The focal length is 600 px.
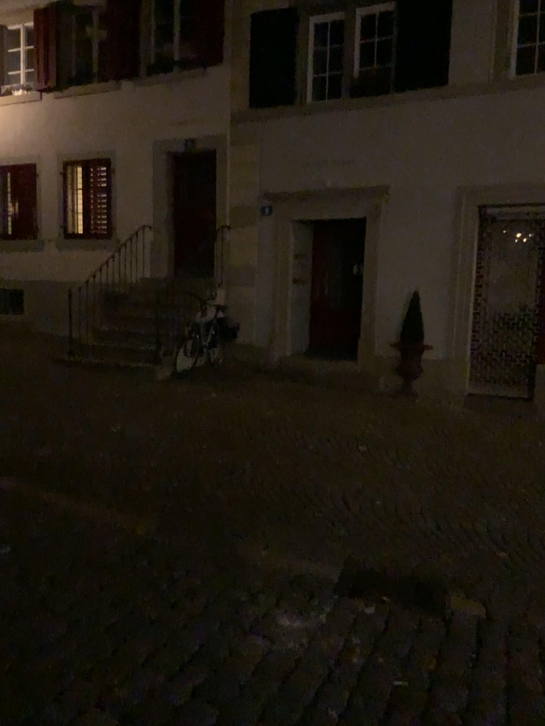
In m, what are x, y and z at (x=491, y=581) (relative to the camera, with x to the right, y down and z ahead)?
(1.22, 1.26, 3.36)

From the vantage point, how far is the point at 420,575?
11.0 ft

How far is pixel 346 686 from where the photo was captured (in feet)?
7.46

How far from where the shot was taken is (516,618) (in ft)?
9.78

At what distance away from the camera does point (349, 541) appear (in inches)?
146

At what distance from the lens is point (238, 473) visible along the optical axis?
478 centimetres

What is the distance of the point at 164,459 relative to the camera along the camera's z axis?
496 cm

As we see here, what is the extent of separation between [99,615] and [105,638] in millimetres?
173

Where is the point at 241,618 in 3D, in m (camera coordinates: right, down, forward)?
(-0.13, 1.17, 2.69)

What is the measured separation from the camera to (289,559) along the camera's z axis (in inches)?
133

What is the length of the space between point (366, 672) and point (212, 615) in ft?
2.33

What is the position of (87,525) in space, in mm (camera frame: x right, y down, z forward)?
(-1078, 998, 3553)

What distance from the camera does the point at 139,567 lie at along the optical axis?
3072 millimetres

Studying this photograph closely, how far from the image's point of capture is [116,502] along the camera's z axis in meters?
3.96

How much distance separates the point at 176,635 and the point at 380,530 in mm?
1813
